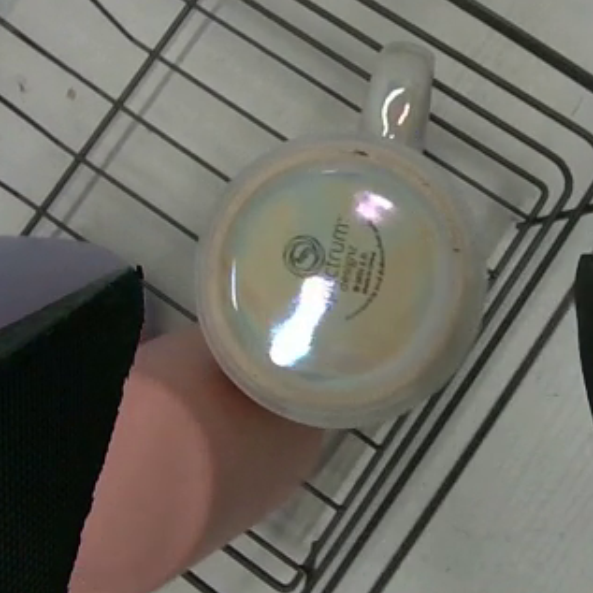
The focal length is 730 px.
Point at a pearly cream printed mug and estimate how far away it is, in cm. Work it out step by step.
Location: (341, 272)
Edge pixels: (305, 138), (373, 424)
Size in the image = sqrt((373 - 305)^2 + (424 - 138)^2) = 294 px
True size: about 8.4 cm
Distance from the camera = focal length * true size / size in the image = 730 * 8.4 / 294 = 20.9 cm
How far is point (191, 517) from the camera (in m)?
0.189
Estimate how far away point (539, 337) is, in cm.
34.0
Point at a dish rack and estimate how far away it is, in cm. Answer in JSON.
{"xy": [174, 15], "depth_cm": 37.2}
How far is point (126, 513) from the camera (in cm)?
18.8
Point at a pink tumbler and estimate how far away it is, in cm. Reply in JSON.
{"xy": [201, 462], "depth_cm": 19.1}
